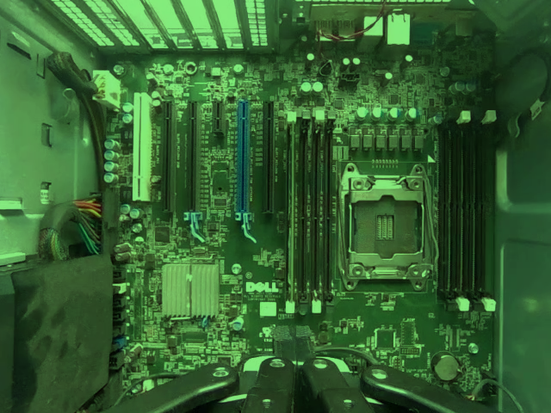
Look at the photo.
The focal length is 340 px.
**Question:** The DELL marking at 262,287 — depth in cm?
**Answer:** 27.7 centimeters

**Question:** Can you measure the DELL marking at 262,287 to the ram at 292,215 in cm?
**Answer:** 6.3 centimeters

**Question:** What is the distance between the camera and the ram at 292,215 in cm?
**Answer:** 27.3 centimeters

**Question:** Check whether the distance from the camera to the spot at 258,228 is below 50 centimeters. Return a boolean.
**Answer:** true

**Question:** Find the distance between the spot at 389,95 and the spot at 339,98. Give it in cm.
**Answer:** 4.1 centimeters

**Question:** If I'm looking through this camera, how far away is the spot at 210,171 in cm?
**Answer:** 27.9 centimeters

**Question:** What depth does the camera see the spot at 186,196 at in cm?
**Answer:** 27.9 centimeters

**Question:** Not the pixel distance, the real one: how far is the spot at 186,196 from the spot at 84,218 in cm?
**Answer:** 7.7 centimeters

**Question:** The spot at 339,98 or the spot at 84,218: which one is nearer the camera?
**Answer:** the spot at 84,218

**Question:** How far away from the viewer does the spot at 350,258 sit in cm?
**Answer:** 27.2 centimeters

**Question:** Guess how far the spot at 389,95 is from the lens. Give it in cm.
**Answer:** 27.9 centimeters

